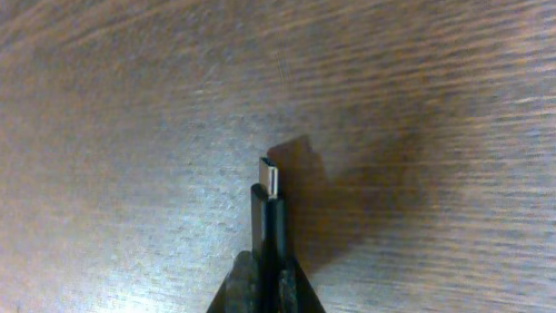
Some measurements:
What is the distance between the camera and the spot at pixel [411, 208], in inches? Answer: 3.1 inches
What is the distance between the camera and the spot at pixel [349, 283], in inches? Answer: 3.7 inches
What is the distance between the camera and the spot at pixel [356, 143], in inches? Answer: 3.0 inches
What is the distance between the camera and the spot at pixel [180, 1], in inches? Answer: 3.2 inches
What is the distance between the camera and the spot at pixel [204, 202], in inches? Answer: 4.2 inches
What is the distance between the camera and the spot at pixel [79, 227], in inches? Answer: 5.9 inches
